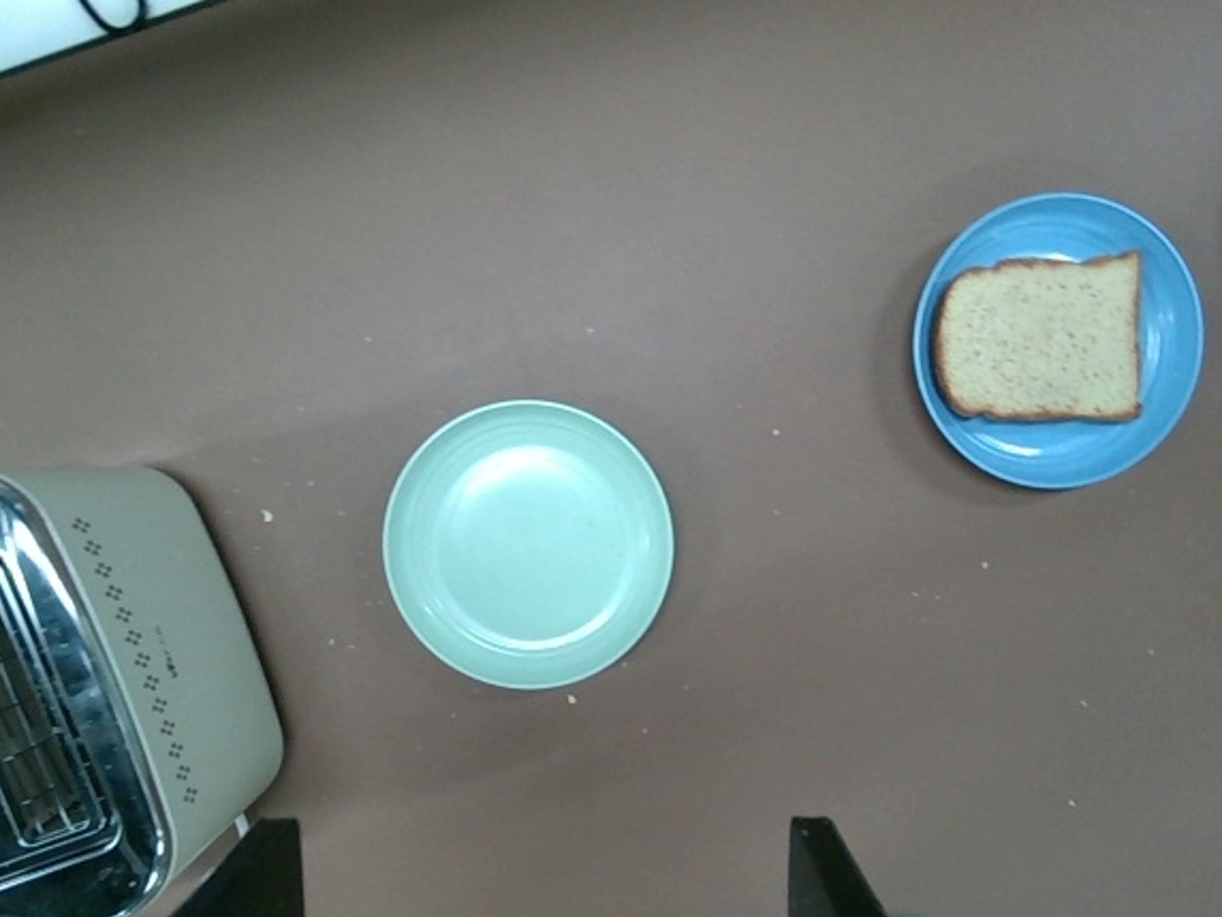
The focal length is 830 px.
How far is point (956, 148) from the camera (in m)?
0.570
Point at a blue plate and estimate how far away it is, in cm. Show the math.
Pixel: (1060, 225)
Endpoints: (1044, 195), (1073, 486)
Size in pixels = √((1073 - 1044)² + (486 - 195)²) = 292 px
True size ≈ 19.8 cm
Depth = focal length · true size / size in pixels = 830 · 19.8 / 292 = 56.3 cm
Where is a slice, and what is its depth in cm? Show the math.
Pixel: (1037, 336)
Endpoints: (934, 338), (1137, 335)
Size in pixels = √((1137 - 934)² + (338 - 335)²) = 203 px
True size ≈ 13.7 cm
Depth = focal length · true size / size in pixels = 830 · 13.7 / 203 = 56.0 cm
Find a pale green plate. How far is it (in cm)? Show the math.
Pixel: (530, 533)
Endpoints: (426, 443), (630, 647)
Size in pixels = √((630 - 426)² + (647 - 443)²) = 288 px
True size ≈ 19.9 cm
Depth = focal length · true size / size in pixels = 830 · 19.9 / 288 = 57.4 cm
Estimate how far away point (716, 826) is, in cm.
60.7
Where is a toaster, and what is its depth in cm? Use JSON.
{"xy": [77, 629], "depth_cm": 41.3}
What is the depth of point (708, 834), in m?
0.608
